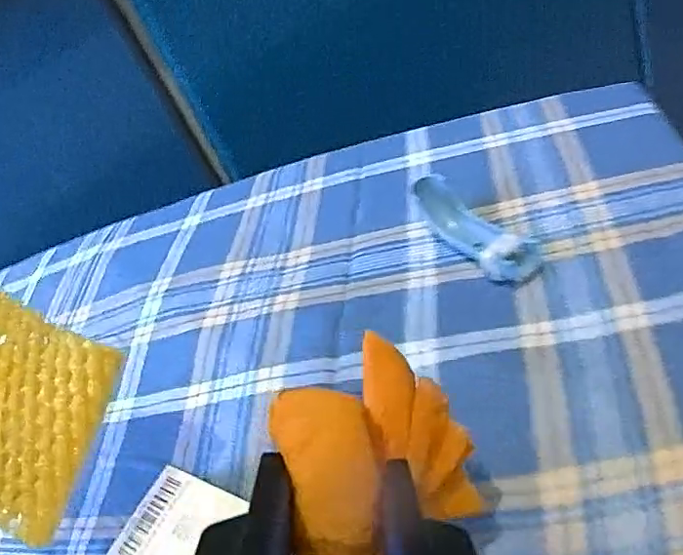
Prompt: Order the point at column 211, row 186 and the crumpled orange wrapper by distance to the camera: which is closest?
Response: The crumpled orange wrapper

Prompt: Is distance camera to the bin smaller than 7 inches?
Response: Bin not visible

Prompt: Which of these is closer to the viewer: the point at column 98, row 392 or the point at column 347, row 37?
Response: The point at column 98, row 392

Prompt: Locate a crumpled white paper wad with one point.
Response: Not in this picture

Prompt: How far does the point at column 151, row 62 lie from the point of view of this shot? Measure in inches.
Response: 18.2 inches

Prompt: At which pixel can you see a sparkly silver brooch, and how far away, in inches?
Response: Can't see any sparkly silver brooch

